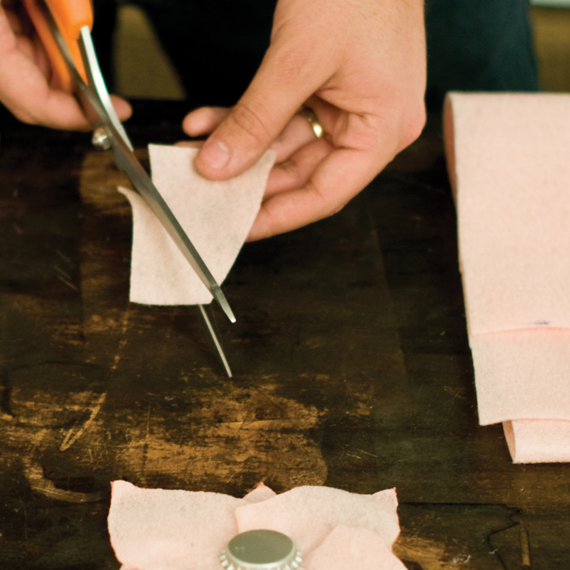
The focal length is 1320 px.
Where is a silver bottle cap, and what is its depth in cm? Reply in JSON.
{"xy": [261, 555], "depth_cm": 46.9}
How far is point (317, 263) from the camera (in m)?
0.589
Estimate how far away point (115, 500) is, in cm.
49.8
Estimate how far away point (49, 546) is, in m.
0.489
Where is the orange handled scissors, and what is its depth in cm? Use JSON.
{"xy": [81, 60], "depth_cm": 58.5}
